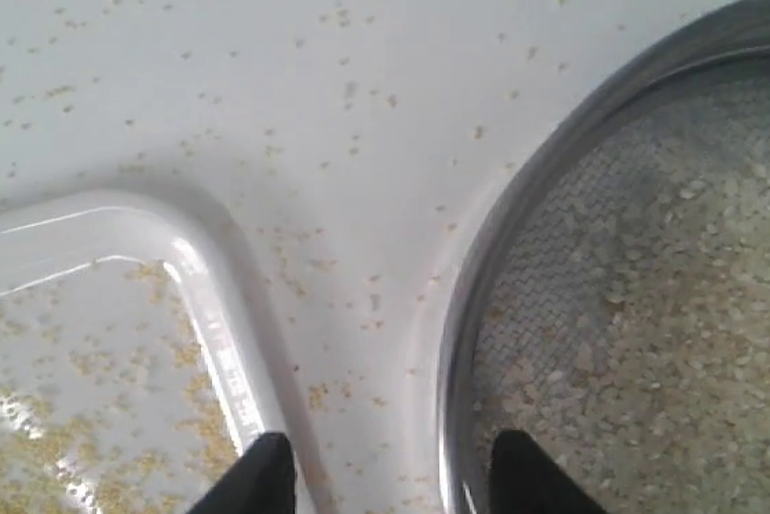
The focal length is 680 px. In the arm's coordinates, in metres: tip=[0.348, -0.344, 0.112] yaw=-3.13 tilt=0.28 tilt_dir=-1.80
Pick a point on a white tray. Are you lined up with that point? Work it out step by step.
White tray: at (88, 334)
Spot straight below the gripper: (368, 383)
Offset right in the image ≈ -0.080 m
Offset up in the image ≈ 0.016 m
Image right, in the arm's axes = (cos(yaw), sin(yaw)) = (cos(-3.13), sin(-3.13)) = (-1.000, -0.012)
Image up, in the arm's axes = (-sin(yaw), cos(yaw)) = (0.012, -1.000)
Move = offset right * image right + offset up * image up = -0.080 * (-1.000, -0.012) + 0.016 * (0.012, -1.000) = (0.080, -0.015) m
New position = tip + move = (0.348, -0.344) + (0.080, -0.015) = (0.428, -0.359) m
Length of the move = sqrt(0.080^2 + (-0.015)^2) = 0.081 m
Lined up (within 0.02 m)? 0.081 >= 0.02, so no
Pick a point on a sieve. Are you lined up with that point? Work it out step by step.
Sieve: at (634, 313)
Spot straight below the gripper: (368, 383)
Offset right in the image ≈ 0.075 m
Offset up in the image ≈ 0.022 m
Image right, in the arm's axes = (cos(yaw), sin(yaw)) = (cos(-3.13), sin(-3.13)) = (-1.000, -0.012)
Image up, in the arm's axes = (-sin(yaw), cos(yaw)) = (0.012, -1.000)
Move = offset right * image right + offset up * image up = 0.075 * (-1.000, -0.012) + 0.022 * (0.012, -1.000) = (-0.075, -0.023) m
New position = tip + move = (0.348, -0.344) + (-0.075, -0.023) = (0.273, -0.367) m
Length of the move = sqrt((-0.075)^2 + (-0.023)^2) = 0.078 m
Lined up (within 0.02 m)? 0.078 >= 0.02, so no
